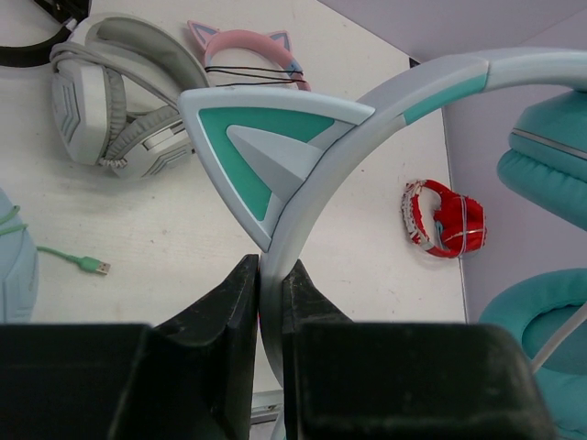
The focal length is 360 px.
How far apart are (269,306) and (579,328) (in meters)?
0.144

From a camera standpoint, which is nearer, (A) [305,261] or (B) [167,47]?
(B) [167,47]

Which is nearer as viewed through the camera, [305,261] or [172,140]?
[172,140]

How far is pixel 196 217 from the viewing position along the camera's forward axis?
478 mm

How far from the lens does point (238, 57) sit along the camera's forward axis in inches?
22.07

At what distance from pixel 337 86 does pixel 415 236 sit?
12.77 inches

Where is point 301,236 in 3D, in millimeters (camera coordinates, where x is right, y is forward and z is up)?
(5, 113, -4)

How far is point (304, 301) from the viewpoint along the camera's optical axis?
95 millimetres

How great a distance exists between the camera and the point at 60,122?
0.358 meters

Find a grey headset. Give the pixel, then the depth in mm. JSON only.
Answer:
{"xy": [120, 102], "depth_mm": 361}

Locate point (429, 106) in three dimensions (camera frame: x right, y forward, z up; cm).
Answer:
(3.9, 9.8, 3.2)

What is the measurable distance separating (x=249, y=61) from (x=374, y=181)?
31.3cm

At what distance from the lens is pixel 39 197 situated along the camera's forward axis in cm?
38.2

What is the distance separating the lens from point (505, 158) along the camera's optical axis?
12.7 cm

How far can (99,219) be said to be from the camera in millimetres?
411

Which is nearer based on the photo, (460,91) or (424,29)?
(460,91)

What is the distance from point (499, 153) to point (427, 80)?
86.0 centimetres

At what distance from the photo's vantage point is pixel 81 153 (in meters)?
0.357
